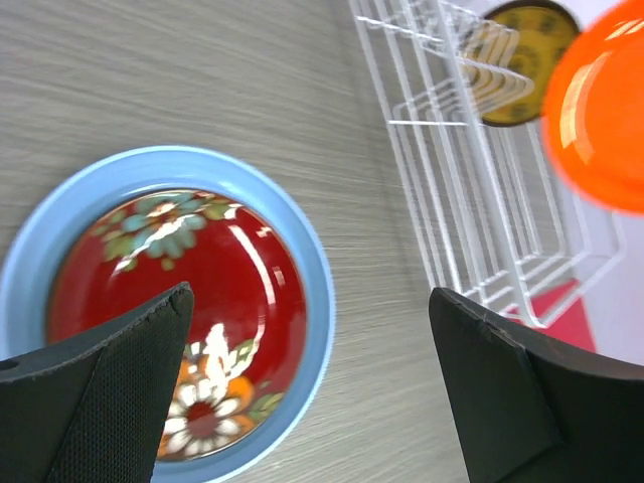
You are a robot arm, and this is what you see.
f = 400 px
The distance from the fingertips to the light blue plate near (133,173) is 147 mm.
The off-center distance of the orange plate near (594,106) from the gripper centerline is 196 mm right.
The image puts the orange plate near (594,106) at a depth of 276 mm.
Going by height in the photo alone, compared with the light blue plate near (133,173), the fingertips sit lower.
